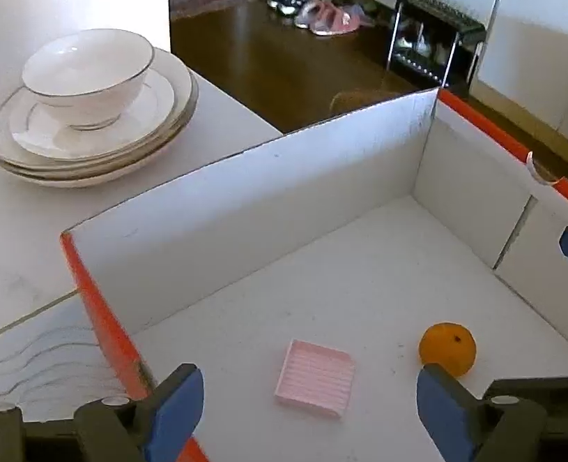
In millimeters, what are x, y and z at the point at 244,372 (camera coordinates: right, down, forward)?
(-25, 87, 314)

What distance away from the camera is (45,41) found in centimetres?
108.9

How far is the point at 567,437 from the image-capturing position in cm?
7.8

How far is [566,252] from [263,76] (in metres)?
1.922

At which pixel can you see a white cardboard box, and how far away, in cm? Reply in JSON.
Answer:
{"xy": [247, 197], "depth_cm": 31.6}

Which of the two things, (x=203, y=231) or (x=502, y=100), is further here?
(x=502, y=100)

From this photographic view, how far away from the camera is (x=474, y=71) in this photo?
1940 mm

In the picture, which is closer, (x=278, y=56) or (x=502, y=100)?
(x=502, y=100)

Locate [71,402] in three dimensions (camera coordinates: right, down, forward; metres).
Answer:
(-0.133, 0.105, 0.294)

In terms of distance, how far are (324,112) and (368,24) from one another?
2.610 feet

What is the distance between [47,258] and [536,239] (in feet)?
1.177

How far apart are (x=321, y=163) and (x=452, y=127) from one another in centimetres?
10.6

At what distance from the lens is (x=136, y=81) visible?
1.298 feet

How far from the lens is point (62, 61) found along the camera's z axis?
409mm

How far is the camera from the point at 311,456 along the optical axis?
0.279 metres

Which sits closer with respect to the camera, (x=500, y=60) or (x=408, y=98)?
(x=408, y=98)

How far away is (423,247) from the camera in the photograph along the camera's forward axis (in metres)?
0.397

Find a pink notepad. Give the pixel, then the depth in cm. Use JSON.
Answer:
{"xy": [317, 389], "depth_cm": 30.4}

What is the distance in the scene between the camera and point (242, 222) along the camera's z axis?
1.070 ft
